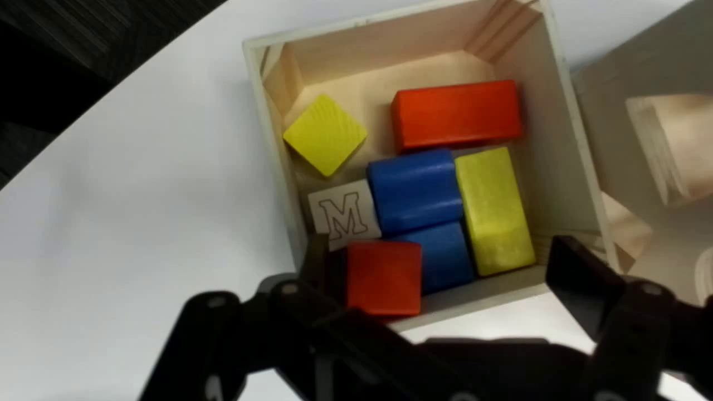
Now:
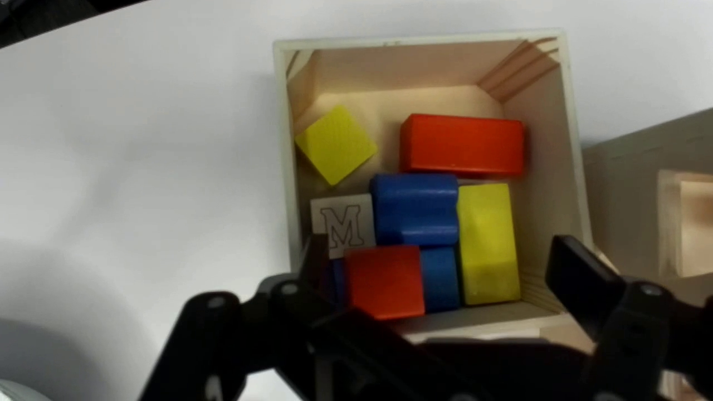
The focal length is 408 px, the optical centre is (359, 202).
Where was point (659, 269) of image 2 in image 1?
[663, 198]
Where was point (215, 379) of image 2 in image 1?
on the gripper
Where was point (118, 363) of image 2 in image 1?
out of view
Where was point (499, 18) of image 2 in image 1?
out of view
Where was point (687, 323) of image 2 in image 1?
on the gripper
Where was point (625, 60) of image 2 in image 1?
out of view
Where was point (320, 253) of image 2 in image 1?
on the gripper
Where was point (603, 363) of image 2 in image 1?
on the gripper
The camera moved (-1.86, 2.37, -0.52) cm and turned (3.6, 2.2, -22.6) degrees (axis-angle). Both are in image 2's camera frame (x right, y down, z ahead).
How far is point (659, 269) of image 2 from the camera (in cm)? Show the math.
Match in image 1: (663, 198)
Lens distortion: small
Without the rotation = (663, 198) rotated by (-3.6, -2.2, 22.6) degrees = (616, 335)
Disparity in y = 335 − 269 = 66 px
Pixels from centre = 335 − 202 = 133 px
Depth = (focal length × move down − pixels from centre × move ahead) / disparity = (408 × 2.37 − 133 × (-0.52)) / 66 = (966.96 − (-69.16)) / 66 = 1036.12 / 66 = 15.7 cm
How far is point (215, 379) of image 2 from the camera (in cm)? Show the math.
Match in image 1: it moves with the camera, so can't triangulate
Depth by eye ≈ 8.3 cm
